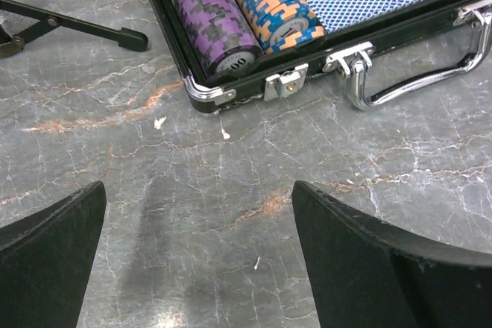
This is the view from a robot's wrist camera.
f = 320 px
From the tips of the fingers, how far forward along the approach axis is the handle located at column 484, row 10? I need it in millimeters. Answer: around 120mm
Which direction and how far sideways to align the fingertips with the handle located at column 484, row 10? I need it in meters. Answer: 0.186m to the right
